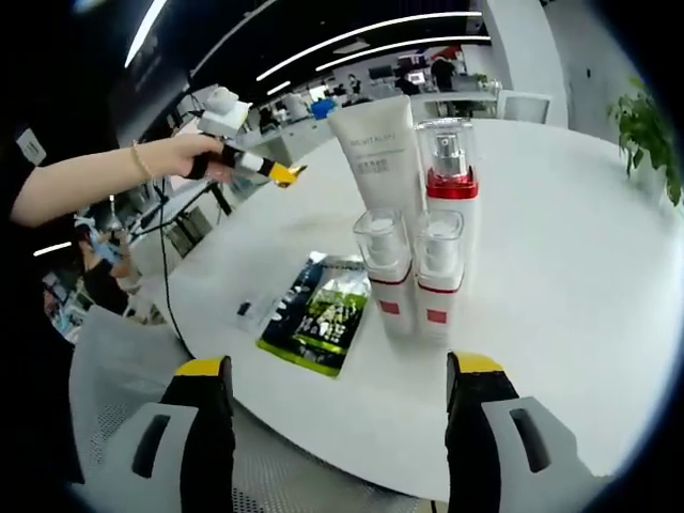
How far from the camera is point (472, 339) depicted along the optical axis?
17.0cm

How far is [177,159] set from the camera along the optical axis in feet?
0.801

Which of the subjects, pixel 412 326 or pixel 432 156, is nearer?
pixel 432 156

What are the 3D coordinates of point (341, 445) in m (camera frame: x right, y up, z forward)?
(0.003, -0.153, 0.139)

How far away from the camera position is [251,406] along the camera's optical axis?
18.7 cm

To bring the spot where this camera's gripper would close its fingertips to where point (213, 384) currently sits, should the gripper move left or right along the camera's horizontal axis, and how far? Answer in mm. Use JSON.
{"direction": "left", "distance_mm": 64}

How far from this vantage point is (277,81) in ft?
12.947

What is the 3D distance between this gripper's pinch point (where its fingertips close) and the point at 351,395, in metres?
0.079

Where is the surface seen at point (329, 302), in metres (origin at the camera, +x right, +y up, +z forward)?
(-0.010, -0.052, 0.259)

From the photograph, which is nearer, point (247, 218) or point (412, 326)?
point (412, 326)

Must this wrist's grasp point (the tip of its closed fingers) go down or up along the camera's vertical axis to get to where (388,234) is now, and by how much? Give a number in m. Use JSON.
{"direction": "up", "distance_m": 0.070}

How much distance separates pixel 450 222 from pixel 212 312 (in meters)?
0.364

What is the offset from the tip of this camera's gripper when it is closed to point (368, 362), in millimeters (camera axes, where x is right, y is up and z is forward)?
(16, -41, 65)

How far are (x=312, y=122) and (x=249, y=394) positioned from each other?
9.844 ft

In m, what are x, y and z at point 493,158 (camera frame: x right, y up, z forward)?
(0.367, 0.236, 0.407)

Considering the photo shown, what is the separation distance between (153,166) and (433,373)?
0.404 metres

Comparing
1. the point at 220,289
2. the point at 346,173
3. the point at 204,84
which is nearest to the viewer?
the point at 220,289

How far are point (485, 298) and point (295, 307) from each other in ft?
0.720

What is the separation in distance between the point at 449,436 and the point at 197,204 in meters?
2.234

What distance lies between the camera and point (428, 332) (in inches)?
6.64

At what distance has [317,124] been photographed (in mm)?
2415

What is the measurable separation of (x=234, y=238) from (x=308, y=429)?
0.469m

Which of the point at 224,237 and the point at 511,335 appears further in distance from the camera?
the point at 224,237

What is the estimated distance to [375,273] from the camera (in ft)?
0.493

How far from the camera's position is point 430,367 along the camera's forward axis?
6.63 inches

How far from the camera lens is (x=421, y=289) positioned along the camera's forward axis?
0.139m

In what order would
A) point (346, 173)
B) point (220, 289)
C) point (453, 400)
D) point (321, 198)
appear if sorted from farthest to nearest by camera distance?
point (346, 173)
point (321, 198)
point (220, 289)
point (453, 400)
